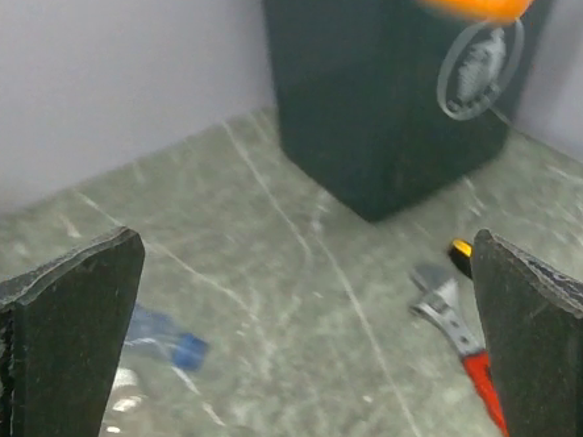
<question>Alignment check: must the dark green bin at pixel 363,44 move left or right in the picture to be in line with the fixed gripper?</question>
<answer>left</answer>
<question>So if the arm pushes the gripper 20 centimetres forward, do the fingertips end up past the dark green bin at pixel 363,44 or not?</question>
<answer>no</answer>
